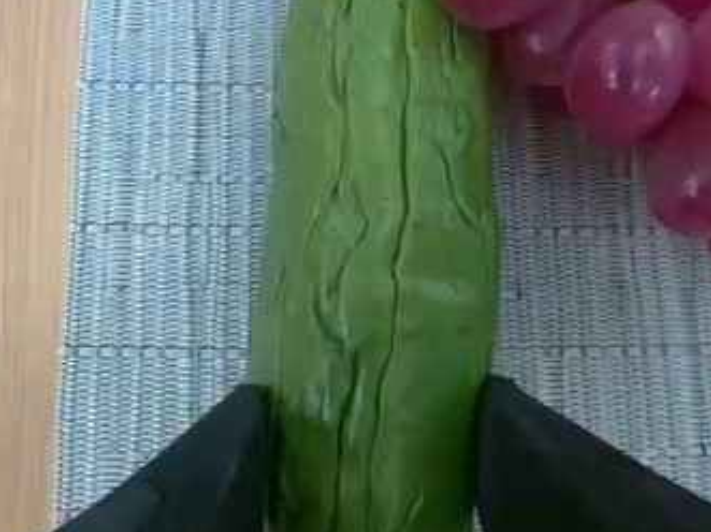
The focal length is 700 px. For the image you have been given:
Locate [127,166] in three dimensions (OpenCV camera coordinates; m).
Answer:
(-0.046, -0.020, 0.137)

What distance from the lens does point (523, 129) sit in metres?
0.147

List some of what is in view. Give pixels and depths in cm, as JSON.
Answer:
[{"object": "green cucumber", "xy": [376, 228], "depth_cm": 10.0}, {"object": "grey mat", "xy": [138, 228], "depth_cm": 13.5}]

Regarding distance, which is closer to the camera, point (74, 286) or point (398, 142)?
point (398, 142)

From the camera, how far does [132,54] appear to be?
0.143m

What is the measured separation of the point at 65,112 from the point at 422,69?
76mm

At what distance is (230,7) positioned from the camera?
148 millimetres

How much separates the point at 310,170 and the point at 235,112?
1.80 inches

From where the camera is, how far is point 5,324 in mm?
127

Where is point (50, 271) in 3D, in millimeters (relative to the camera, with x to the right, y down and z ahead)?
(-60, 1, 131)

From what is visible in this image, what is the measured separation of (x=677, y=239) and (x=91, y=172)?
0.388 ft

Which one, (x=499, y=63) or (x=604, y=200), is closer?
(x=499, y=63)

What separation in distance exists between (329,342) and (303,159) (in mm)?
28

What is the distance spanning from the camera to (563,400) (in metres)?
0.135

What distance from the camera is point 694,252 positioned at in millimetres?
145

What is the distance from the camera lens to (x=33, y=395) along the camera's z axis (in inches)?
4.92

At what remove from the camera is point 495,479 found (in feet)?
0.302

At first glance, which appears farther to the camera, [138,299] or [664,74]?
[138,299]
